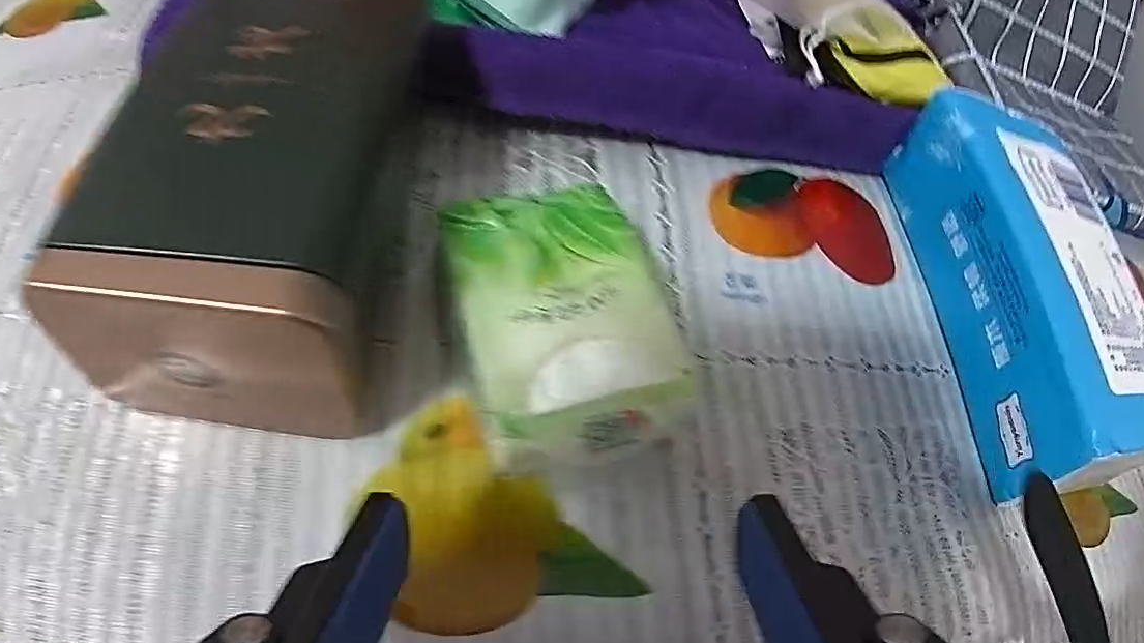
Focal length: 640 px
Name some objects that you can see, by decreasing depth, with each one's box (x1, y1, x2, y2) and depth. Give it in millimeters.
yellow black pouch: [810, 0, 951, 106], 248 mm
green tissue pack: [440, 184, 695, 472], 156 mm

